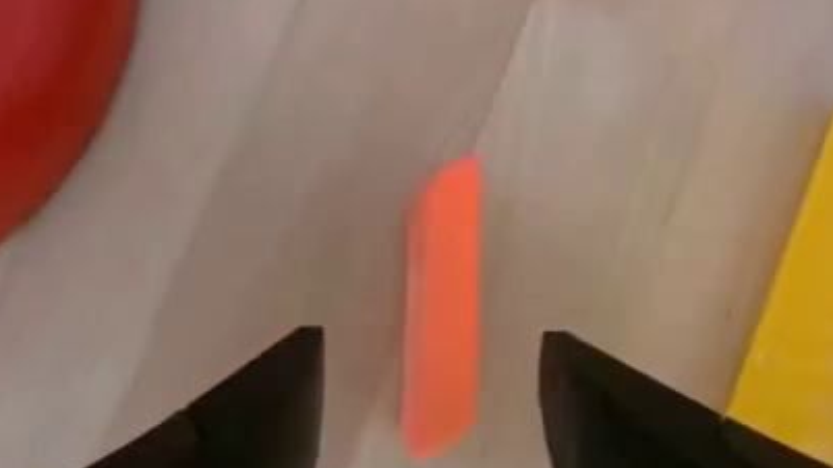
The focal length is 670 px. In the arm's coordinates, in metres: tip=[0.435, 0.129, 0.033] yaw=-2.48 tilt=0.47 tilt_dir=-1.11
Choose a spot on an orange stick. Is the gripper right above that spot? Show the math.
Orange stick: at (442, 305)
Spot straight below the gripper: (399, 348)
Offset right in the image ≈ 0.009 m
Offset up in the image ≈ 0.010 m
Image right, in the arm's axes = (cos(yaw), sin(yaw)) = (cos(-2.48), sin(-2.48)) = (-0.789, -0.614)
Image up, in the arm's axes = (-sin(yaw), cos(yaw)) = (0.614, -0.789)
Move = offset right × image right + offset up × image up = 0.009 × (-0.789, -0.614) + 0.010 × (0.614, -0.789) = (-0.001, -0.013) m
Goal = tip + move = (0.435, 0.129) + (-0.001, -0.013) = (0.434, 0.116) m
Distance to move = √((-0.001)² + (-0.013)²) = 0.013 m
Lined up (within 0.02 m)? 0.013 < 0.02, so yes
